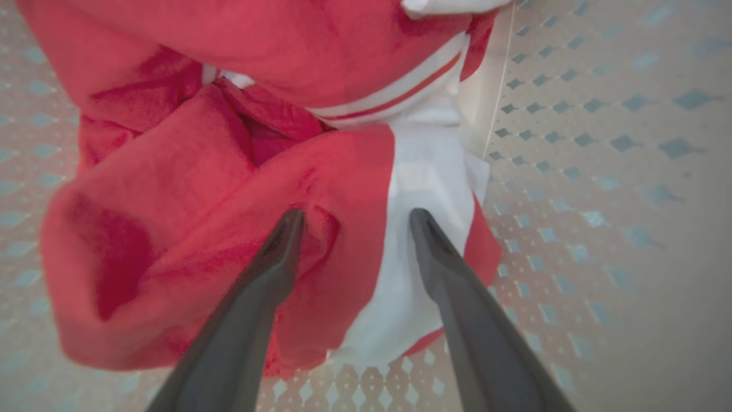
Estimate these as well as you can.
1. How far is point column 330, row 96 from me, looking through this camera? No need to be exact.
11cm
